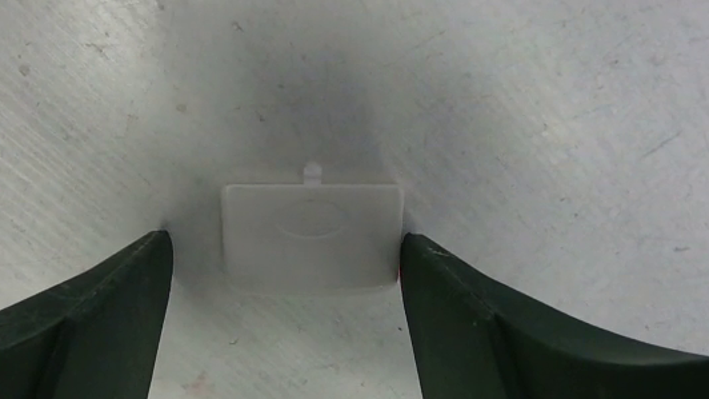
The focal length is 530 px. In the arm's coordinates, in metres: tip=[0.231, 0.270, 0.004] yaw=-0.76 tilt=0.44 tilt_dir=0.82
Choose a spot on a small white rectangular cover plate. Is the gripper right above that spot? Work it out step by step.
Small white rectangular cover plate: at (295, 239)
Spot straight below the gripper: (284, 240)
Gap right in the picture ≈ 0.003 m
Gap up in the picture ≈ 0.000 m
Picture right, in the arm's axes = (cos(yaw), sin(yaw)) = (cos(-0.76), sin(-0.76)) = (0.725, -0.689)
Picture up, in the arm's axes = (-sin(yaw), cos(yaw)) = (0.689, 0.725)
Move = gap right · picture right + gap up · picture up = 0.003 · (0.725, -0.689) + 0.000 · (0.689, 0.725) = (0.002, -0.002) m
Target = tip + move = (0.231, 0.270) + (0.002, -0.002) = (0.233, 0.268) m
Length of the move = √(0.002² + (-0.002)²) = 0.003 m
Lined up (within 0.02 m)? 0.003 < 0.02, so yes
